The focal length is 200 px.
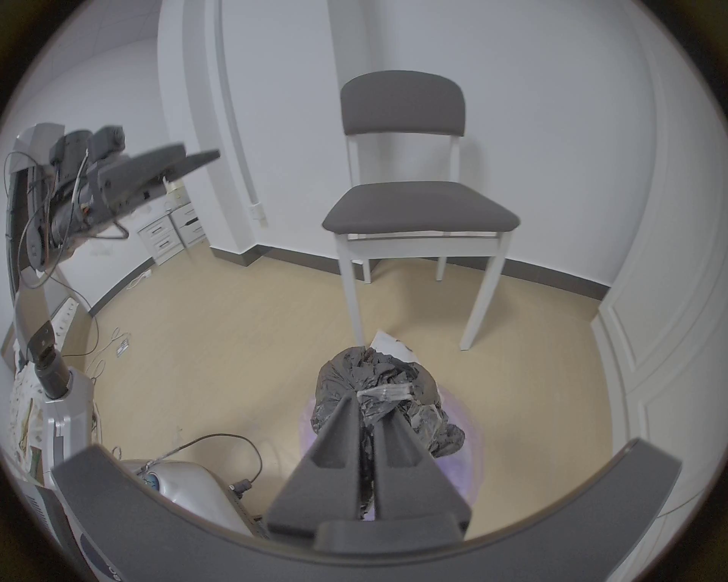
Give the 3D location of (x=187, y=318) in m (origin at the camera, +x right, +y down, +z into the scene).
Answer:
(-0.949, 0.143, 0.828)

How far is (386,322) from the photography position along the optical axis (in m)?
0.709

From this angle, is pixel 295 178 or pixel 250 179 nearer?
pixel 295 178

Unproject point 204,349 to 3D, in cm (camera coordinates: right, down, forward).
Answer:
(-66.7, 24.4, 66.7)

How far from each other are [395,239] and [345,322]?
444mm

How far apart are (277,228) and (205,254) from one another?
1.064 m

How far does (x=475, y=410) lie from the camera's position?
43.0cm

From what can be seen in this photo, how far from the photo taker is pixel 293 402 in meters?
0.505

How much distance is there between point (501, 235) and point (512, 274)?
2.159ft

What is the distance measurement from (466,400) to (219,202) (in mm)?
1424

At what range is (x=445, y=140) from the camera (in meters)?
0.623

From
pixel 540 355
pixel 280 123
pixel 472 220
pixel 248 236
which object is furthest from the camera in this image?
pixel 248 236

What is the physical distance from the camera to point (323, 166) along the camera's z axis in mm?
650

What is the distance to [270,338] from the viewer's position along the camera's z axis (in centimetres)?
69.6

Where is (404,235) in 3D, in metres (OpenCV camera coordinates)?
(0.078, -0.107, 0.365)

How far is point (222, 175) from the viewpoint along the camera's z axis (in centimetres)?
84.5

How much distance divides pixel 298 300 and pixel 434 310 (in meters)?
0.577

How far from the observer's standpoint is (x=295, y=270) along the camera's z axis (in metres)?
1.045

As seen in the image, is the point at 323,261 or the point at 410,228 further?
the point at 323,261

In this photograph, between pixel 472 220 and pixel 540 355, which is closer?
pixel 472 220

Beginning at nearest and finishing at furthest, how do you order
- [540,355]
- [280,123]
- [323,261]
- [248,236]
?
1. [540,355]
2. [280,123]
3. [323,261]
4. [248,236]

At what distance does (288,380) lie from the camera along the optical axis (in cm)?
55.9

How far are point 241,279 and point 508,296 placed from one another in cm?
139.1
